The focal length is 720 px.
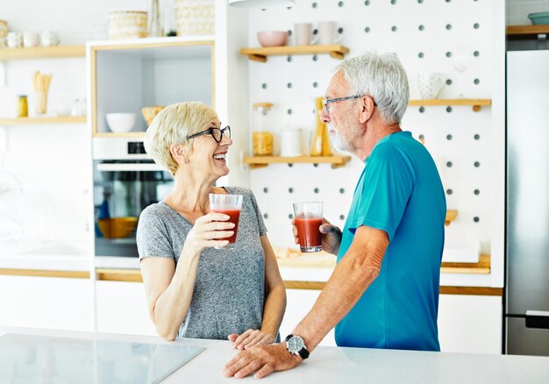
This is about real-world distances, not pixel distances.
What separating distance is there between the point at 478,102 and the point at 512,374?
7.36 ft

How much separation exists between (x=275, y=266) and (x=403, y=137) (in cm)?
65

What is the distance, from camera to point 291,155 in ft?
13.0

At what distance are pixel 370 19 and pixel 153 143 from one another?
82.6 inches

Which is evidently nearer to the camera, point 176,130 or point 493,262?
point 176,130

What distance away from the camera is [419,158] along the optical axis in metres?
1.95

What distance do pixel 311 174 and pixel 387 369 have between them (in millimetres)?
2498

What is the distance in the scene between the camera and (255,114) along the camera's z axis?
163 inches

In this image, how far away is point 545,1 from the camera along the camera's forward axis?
155 inches

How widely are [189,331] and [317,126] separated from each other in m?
2.02

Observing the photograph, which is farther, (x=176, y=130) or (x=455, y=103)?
(x=455, y=103)

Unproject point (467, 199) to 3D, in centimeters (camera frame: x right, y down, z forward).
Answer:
(104, 4, 388)

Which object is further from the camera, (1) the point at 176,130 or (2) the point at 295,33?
(2) the point at 295,33

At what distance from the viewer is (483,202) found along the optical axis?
3865 mm

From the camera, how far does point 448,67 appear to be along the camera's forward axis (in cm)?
389

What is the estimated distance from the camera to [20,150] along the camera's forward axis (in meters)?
4.75

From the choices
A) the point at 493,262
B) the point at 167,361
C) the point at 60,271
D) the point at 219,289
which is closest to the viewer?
the point at 167,361

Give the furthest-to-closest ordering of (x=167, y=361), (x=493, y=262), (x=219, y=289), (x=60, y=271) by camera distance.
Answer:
1. (x=60, y=271)
2. (x=493, y=262)
3. (x=219, y=289)
4. (x=167, y=361)

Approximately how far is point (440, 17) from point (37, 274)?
2.63 m

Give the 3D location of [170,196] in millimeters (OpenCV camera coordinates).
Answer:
(-328, 15, 2283)

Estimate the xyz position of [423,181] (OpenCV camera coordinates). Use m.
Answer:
(0.40, -0.03, 1.94)

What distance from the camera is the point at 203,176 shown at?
2.28m

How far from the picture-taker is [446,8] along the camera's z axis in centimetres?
388
